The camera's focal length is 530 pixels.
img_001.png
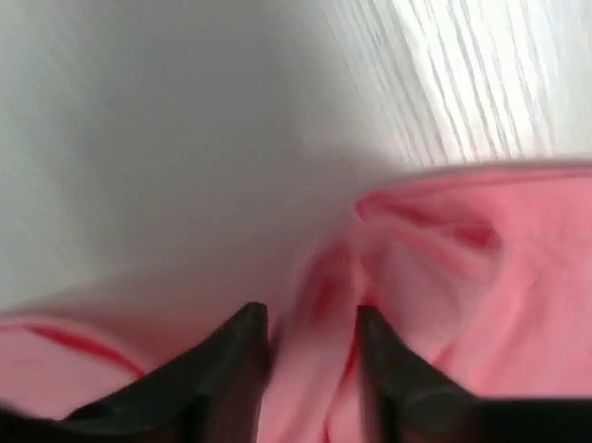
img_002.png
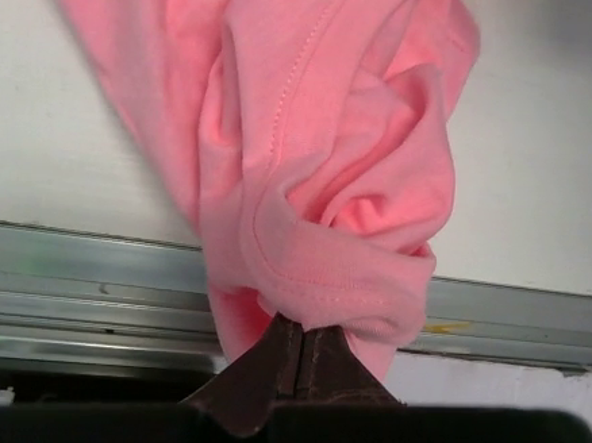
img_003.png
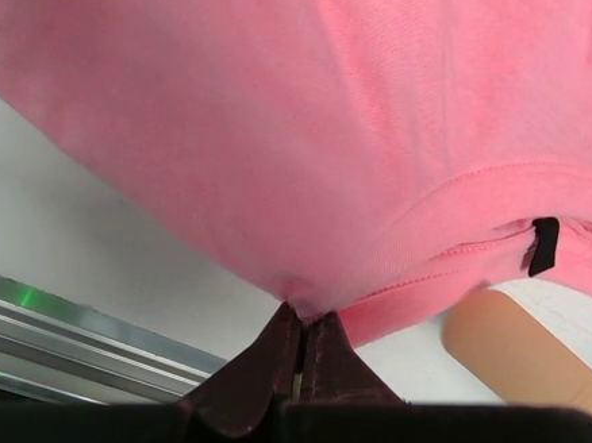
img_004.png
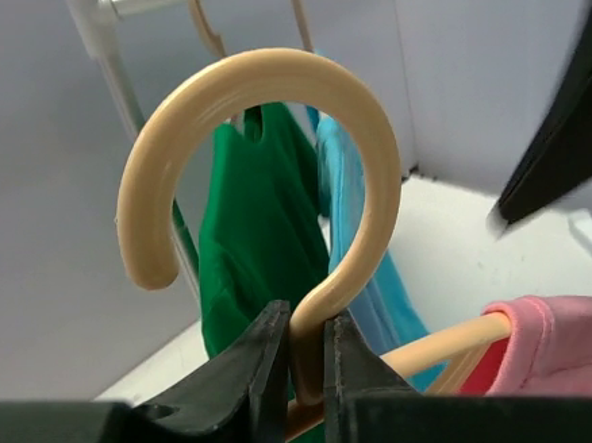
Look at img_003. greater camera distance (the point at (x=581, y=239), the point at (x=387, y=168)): point at (x=581, y=239)
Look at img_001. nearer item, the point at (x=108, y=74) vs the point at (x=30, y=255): point at (x=108, y=74)
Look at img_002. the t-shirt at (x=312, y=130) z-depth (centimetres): 15.5
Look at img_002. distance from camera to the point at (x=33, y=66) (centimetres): 20.0
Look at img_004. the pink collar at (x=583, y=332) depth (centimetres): 18.8
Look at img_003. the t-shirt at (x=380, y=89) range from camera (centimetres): 14.9
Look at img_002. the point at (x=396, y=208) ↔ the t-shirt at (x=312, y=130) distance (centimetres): 3.4
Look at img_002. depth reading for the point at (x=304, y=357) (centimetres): 10.0
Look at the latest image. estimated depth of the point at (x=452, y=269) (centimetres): 76.0
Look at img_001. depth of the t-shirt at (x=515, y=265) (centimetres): 16.9
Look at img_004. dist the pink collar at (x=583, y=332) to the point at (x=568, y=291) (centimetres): 54.1
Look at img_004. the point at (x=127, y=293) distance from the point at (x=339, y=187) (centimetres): 48.3
